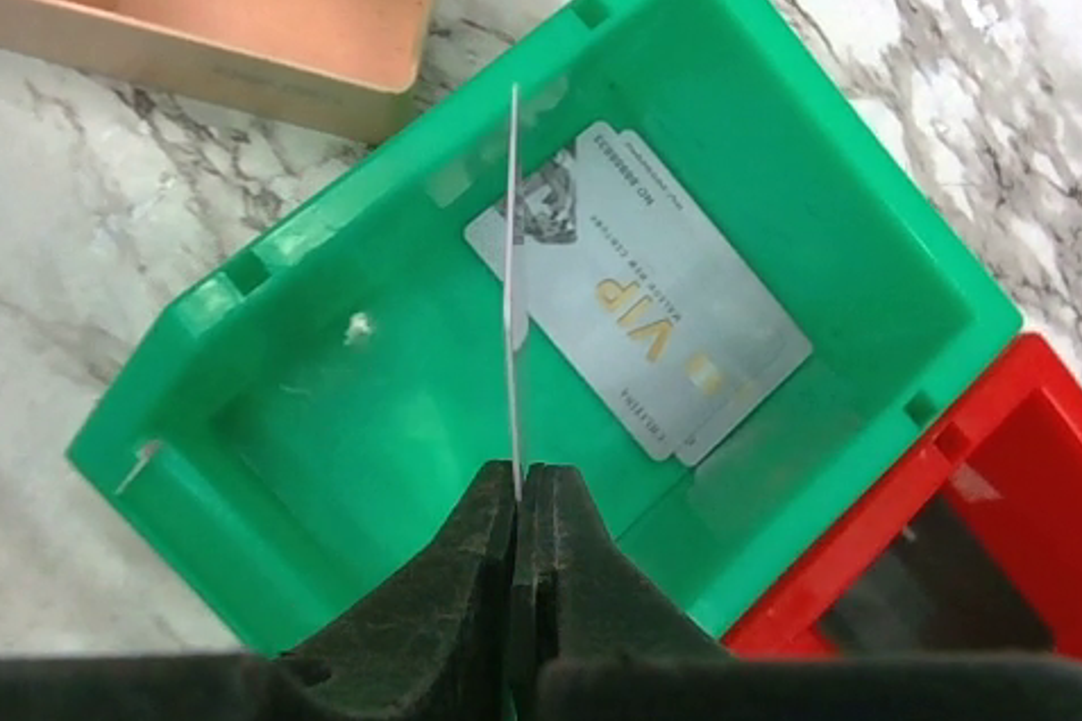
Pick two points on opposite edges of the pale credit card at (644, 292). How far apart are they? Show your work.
True size ≈ 5.8 cm
Endpoints: (567, 359), (716, 230)
Size in pixels = √((716 − 567)² + (359 − 230)²) = 197 px
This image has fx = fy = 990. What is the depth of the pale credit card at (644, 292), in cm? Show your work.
Distance from the camera = focal length × true size ÷ size in pixels = 990 × 5.8 ÷ 197 = 29.1 cm
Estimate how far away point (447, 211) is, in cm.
24.0
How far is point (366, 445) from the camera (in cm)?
26.2
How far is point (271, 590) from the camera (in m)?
0.214
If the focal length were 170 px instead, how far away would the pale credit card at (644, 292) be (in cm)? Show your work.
Distance from the camera = focal length × true size ÷ size in pixels = 170 × 5.8 ÷ 197 = 5.0 cm
